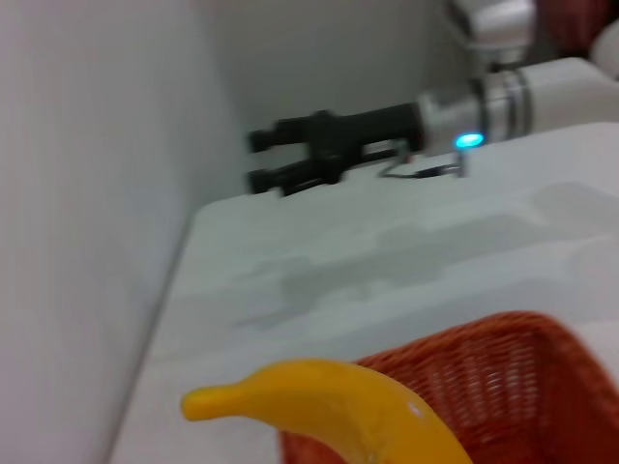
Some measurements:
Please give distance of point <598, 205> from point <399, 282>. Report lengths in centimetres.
22.2 cm.
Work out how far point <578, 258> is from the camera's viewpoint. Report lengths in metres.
0.563 m.
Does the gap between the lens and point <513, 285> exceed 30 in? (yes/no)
No.
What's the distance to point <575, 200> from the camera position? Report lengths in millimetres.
632 mm.
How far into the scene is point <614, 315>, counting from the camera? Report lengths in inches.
19.6 in.
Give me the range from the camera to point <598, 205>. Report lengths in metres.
0.616 m.
